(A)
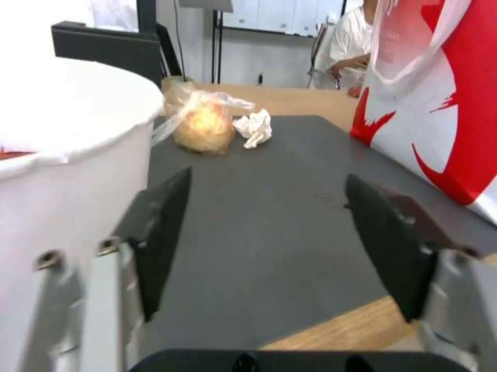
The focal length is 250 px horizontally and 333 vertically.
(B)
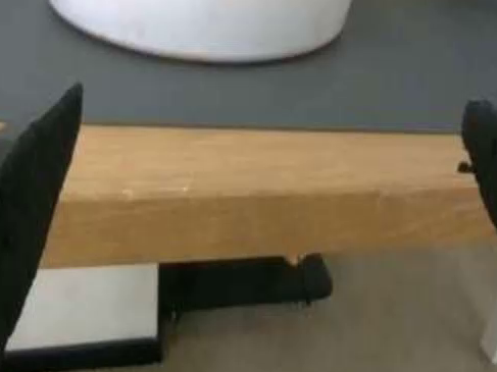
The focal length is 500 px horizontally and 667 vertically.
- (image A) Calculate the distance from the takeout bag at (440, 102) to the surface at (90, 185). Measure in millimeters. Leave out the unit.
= 404
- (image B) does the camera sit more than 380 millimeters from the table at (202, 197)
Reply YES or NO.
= NO
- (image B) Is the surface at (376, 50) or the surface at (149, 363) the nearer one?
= surface at (376, 50)
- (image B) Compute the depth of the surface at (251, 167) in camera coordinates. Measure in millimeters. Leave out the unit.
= 189
